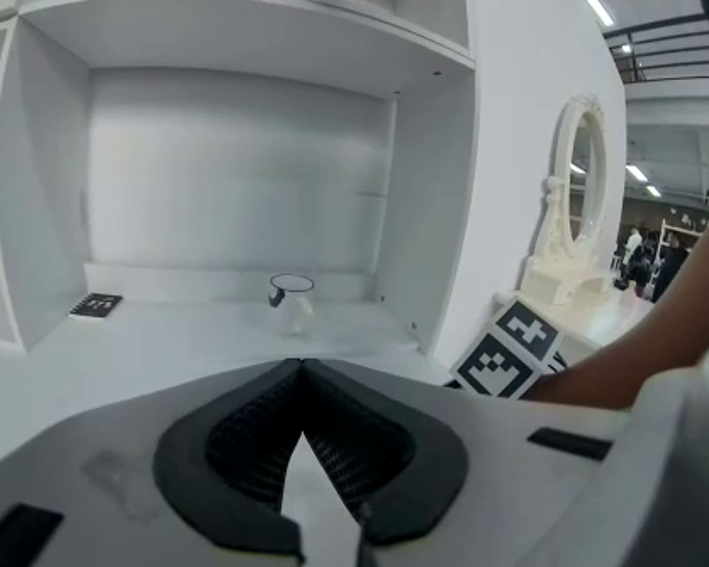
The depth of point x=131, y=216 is 39.4 cm.
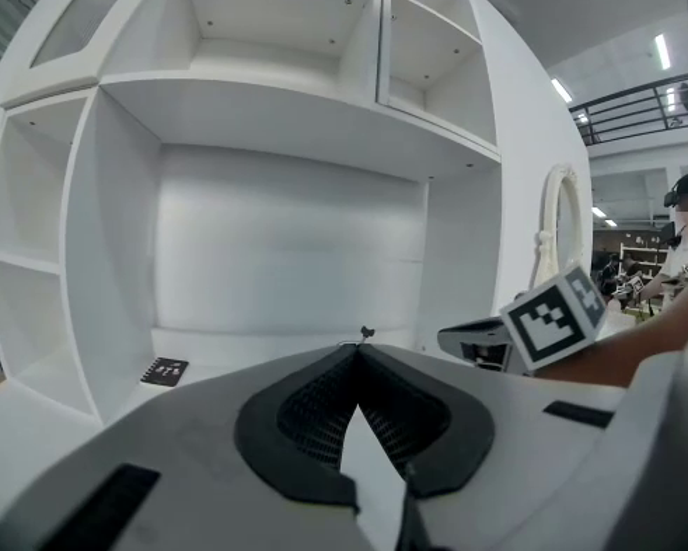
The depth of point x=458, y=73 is 34.6 cm.
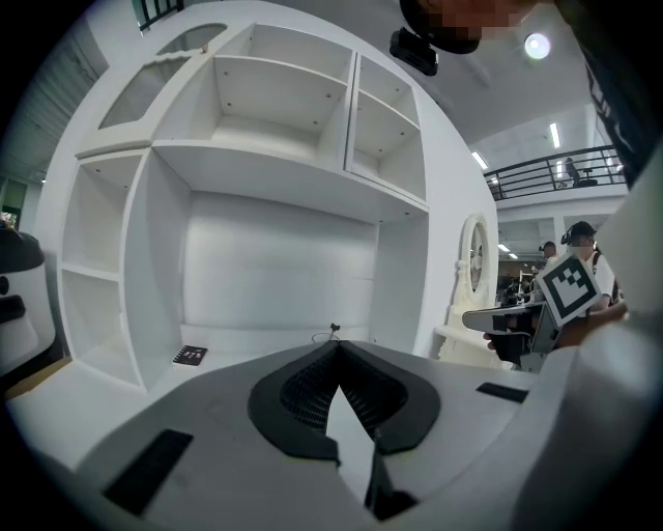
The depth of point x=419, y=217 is 44.4 cm.
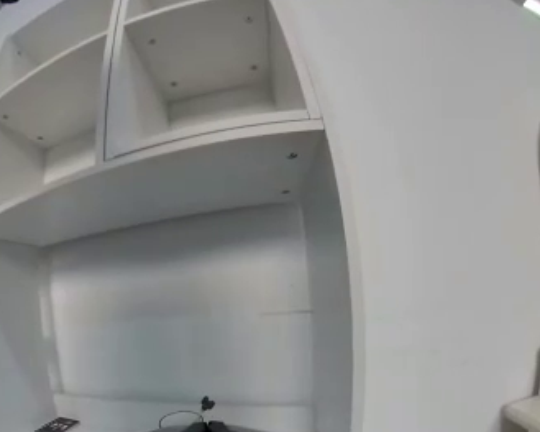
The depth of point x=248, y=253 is 52.1 cm.
